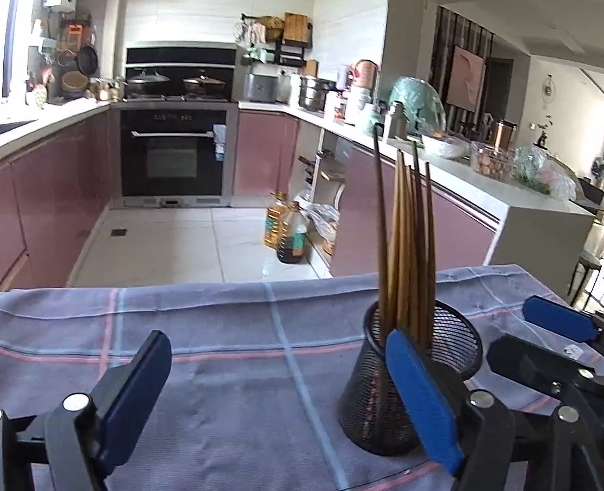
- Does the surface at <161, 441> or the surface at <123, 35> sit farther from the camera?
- The surface at <123, 35>.
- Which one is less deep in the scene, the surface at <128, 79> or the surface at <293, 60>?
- The surface at <128, 79>.
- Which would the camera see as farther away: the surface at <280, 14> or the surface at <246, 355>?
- The surface at <280, 14>.
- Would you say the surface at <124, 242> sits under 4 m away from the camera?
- Yep.
